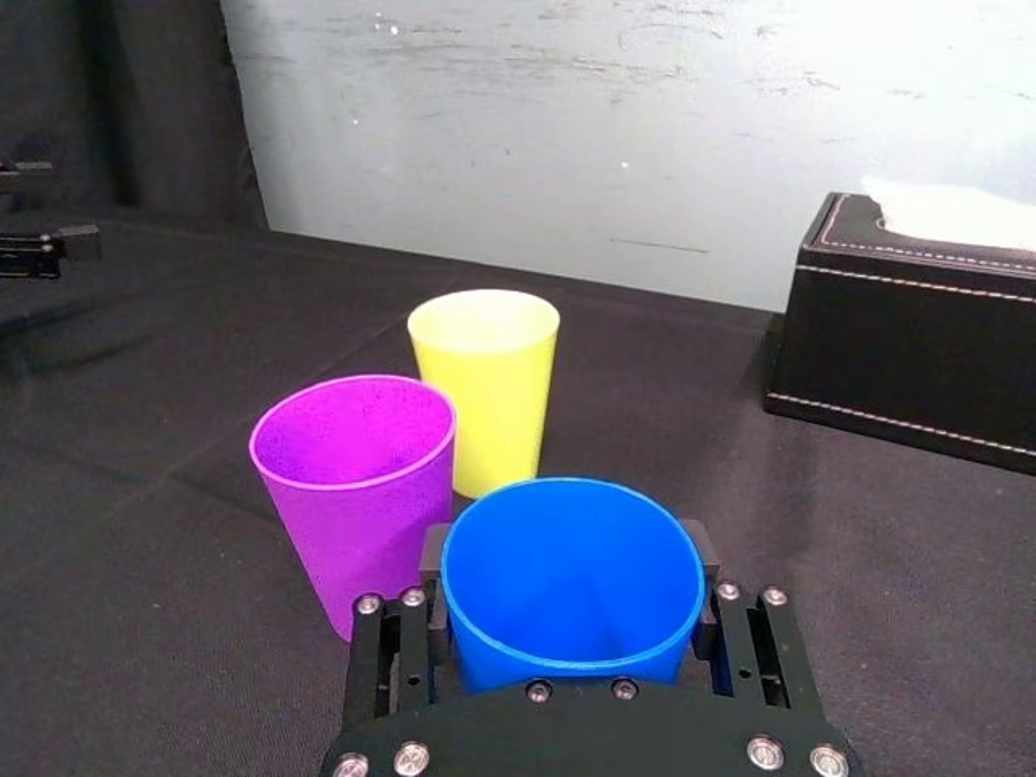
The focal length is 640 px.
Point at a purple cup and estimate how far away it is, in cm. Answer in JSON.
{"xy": [356, 486], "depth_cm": 17.6}
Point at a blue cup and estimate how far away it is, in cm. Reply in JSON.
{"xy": [572, 583], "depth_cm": 19.2}
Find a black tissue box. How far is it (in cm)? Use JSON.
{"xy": [907, 340], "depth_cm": 30.0}
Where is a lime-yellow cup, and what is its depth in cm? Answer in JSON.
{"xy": [486, 390], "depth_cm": 25.1}
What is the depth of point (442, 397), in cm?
21.6
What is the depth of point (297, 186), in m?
0.988
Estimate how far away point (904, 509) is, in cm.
28.4
